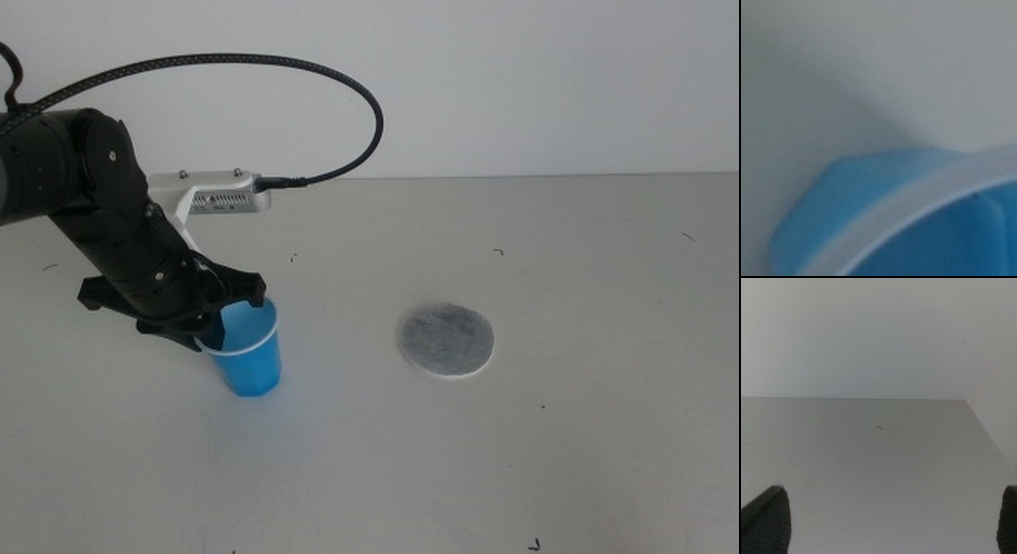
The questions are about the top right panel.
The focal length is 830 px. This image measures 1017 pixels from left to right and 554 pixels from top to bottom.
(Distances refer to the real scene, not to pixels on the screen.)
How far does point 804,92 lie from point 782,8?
0.017 m

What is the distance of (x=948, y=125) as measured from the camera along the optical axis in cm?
17.4

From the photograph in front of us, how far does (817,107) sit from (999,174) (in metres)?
0.041

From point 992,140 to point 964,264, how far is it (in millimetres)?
26

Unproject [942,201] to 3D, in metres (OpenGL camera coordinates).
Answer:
(0.013, -0.013, -0.175)

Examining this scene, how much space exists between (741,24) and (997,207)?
2.58 inches

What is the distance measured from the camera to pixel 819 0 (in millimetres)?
162

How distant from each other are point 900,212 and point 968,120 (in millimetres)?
23

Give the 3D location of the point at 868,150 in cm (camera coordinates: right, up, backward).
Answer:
(-0.2, -0.2, -16.9)

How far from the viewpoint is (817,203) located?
0.167 meters

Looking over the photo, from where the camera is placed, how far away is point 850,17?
165mm

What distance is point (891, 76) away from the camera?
16.9 cm

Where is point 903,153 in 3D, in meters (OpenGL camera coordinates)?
(0.005, -0.003, -0.172)

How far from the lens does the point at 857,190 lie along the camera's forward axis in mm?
169

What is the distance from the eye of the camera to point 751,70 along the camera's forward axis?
159mm

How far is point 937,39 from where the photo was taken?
171 mm

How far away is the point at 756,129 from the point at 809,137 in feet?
0.036

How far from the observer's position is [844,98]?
0.546 ft
